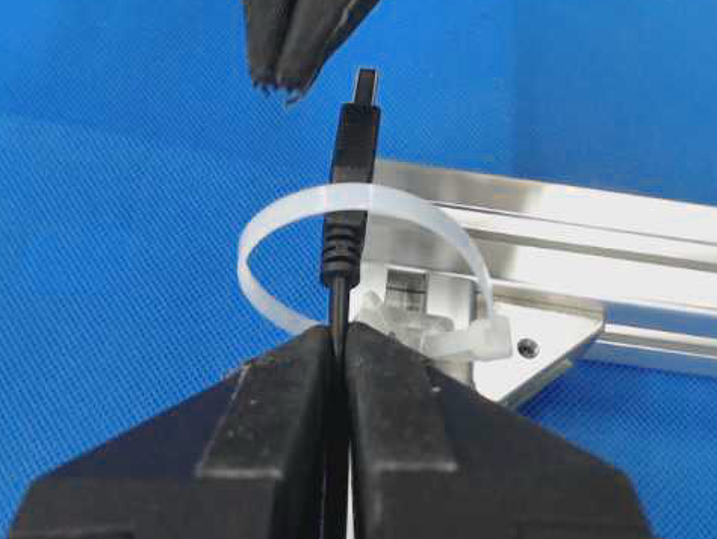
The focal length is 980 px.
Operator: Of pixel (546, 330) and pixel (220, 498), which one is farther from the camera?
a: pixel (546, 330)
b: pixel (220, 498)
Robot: a: pixel (546, 330)
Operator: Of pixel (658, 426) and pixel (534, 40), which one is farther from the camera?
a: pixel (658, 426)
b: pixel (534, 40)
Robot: b: pixel (534, 40)
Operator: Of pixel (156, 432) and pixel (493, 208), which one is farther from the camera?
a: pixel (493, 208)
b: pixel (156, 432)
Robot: a: pixel (493, 208)
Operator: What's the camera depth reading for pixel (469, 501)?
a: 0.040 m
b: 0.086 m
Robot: b: 0.086 m
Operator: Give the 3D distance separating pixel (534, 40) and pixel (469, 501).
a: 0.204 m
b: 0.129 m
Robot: a: 0.204 m
